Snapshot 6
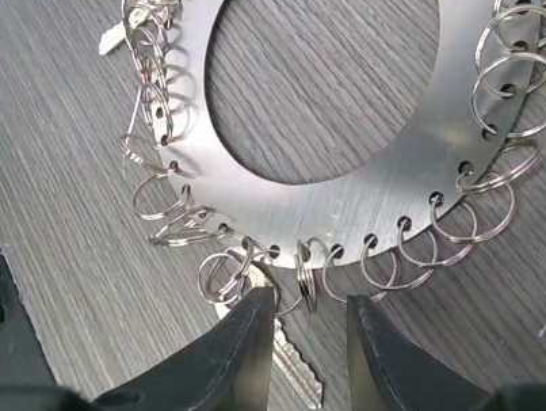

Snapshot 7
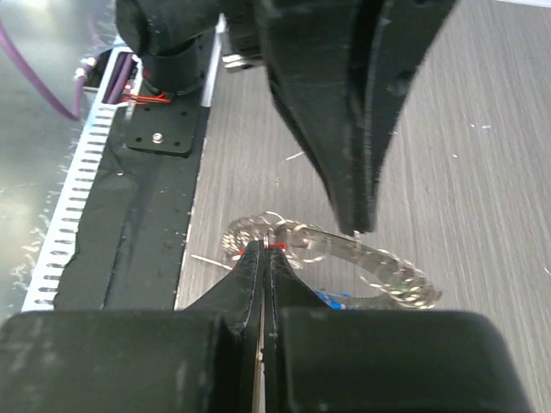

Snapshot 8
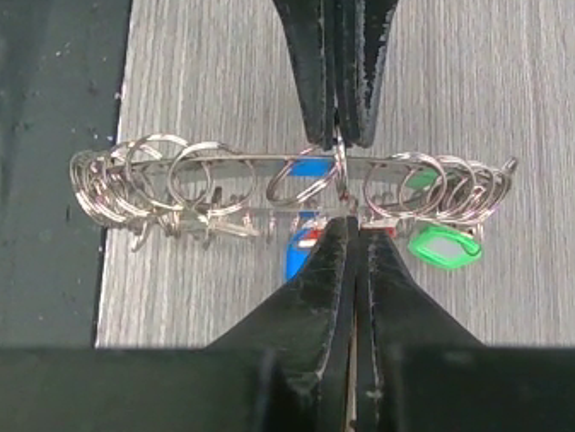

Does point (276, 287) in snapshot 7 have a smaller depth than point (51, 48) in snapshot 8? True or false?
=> True.
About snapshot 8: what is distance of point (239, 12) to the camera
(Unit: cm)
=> 36.1
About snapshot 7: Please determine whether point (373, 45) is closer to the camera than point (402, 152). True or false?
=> True.
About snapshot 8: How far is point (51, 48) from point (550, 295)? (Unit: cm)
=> 29.0
